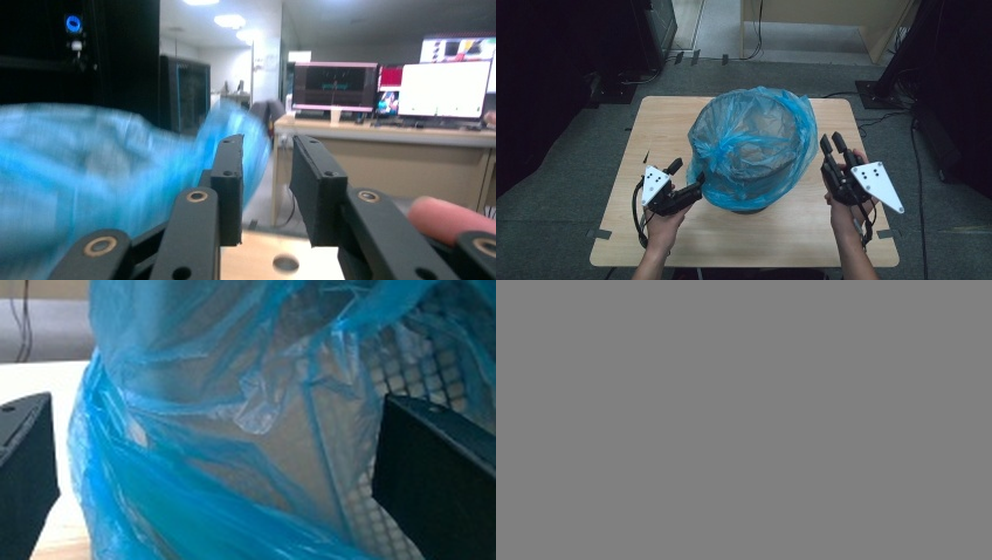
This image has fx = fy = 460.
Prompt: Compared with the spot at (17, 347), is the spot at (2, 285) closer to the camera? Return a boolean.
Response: True

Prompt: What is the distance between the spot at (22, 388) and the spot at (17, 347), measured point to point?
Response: 57.0 inches.

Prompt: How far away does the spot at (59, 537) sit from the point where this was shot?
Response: 11.9 inches.

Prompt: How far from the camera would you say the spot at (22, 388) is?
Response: 17.2 inches.

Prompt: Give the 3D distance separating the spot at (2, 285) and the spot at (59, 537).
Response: 54.7 inches.

